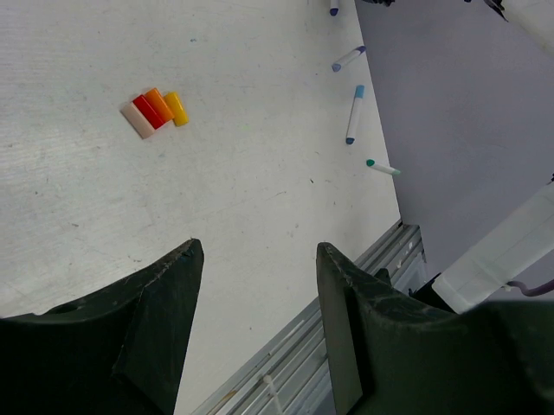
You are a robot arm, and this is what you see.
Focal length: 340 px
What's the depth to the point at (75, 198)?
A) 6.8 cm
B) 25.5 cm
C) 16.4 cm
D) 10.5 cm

B)

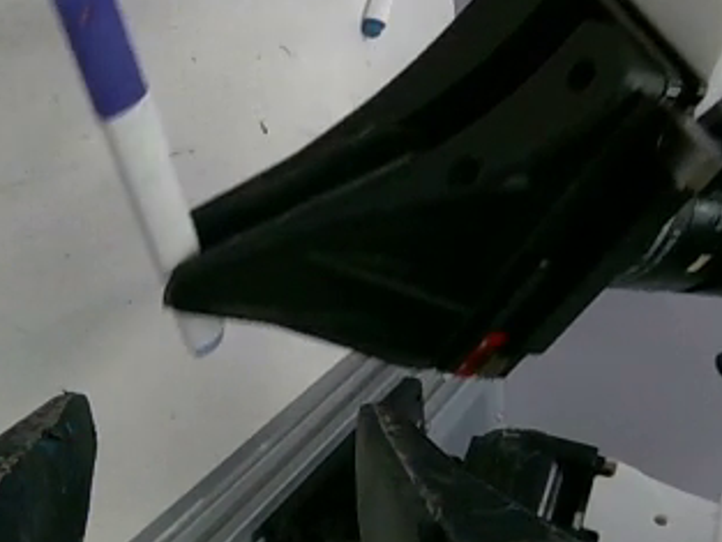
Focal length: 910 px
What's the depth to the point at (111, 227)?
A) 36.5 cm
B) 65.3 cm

A)

